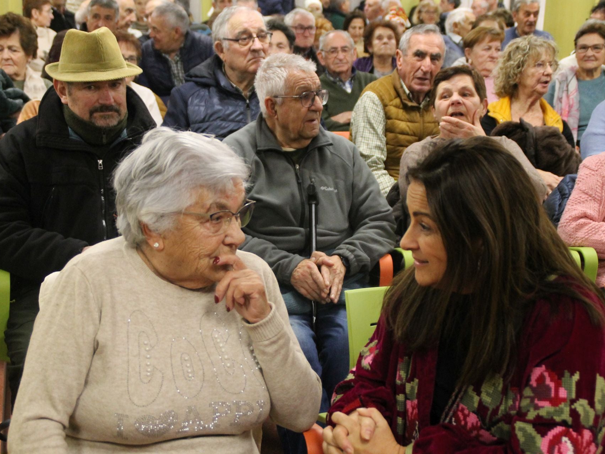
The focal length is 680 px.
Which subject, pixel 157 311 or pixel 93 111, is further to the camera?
pixel 93 111

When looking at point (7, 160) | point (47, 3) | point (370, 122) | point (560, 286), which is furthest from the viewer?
point (47, 3)

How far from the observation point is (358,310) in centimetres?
198

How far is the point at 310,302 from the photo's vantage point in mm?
2624

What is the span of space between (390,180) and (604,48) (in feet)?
8.32

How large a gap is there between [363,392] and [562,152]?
236 centimetres

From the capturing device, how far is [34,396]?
144 cm

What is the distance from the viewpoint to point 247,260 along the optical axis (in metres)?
1.71

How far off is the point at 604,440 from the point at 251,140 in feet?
6.09

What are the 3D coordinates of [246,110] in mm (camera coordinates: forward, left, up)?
(3809, 313, 657)

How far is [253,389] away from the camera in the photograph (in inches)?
62.4

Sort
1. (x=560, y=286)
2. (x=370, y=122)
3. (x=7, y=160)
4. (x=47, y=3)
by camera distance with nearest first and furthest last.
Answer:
1. (x=560, y=286)
2. (x=7, y=160)
3. (x=370, y=122)
4. (x=47, y=3)

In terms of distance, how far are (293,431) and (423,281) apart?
25.3 inches

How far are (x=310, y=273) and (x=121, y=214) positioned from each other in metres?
1.02

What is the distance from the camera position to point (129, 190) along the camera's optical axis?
1603 mm

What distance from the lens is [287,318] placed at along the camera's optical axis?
5.65 ft

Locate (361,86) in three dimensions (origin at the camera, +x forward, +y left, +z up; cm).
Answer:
(511, -44, 105)

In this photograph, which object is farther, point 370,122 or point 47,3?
point 47,3

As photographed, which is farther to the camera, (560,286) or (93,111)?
(93,111)

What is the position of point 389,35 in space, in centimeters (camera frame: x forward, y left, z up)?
(579, -74, 163)

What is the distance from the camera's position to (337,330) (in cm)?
248

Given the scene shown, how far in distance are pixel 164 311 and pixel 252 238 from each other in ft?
3.64

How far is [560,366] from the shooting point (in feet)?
4.27
